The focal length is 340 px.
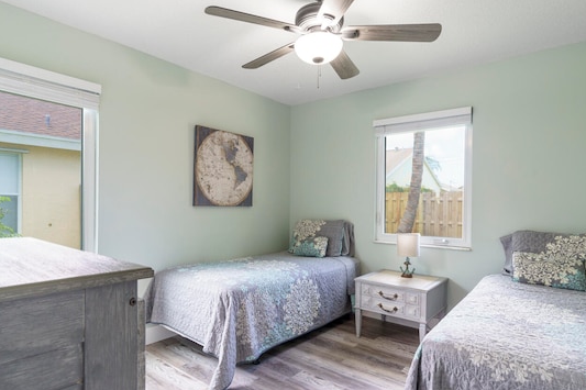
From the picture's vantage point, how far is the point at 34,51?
2.25 meters

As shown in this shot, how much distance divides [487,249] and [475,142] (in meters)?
0.95

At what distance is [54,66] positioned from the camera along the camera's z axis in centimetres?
233

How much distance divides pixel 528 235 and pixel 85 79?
11.7 feet

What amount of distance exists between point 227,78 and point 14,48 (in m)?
1.70

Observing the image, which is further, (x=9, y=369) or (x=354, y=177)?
(x=354, y=177)

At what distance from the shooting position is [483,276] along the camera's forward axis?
3.01 meters

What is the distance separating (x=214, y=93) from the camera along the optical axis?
11.2 ft

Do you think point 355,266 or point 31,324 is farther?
point 355,266

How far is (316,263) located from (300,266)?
0.25 m

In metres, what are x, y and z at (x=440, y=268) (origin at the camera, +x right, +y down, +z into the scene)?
(1.38, 0.69, 3.22)

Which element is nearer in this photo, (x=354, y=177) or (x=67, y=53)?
(x=67, y=53)

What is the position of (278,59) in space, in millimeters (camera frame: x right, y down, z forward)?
(-125, -1145, 2940)

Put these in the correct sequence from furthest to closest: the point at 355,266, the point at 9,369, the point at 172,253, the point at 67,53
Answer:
the point at 355,266 > the point at 172,253 > the point at 67,53 > the point at 9,369

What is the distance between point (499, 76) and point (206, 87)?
8.58 feet

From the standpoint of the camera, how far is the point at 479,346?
55.5 inches

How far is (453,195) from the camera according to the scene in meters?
3.23

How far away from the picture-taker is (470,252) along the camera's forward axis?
3090mm

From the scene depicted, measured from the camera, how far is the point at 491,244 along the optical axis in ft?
9.81

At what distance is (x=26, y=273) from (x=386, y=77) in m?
3.36

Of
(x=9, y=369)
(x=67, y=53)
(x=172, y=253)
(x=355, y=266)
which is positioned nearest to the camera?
(x=9, y=369)

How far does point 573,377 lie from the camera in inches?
47.8

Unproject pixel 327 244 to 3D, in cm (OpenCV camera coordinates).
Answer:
(36, 53, 362)
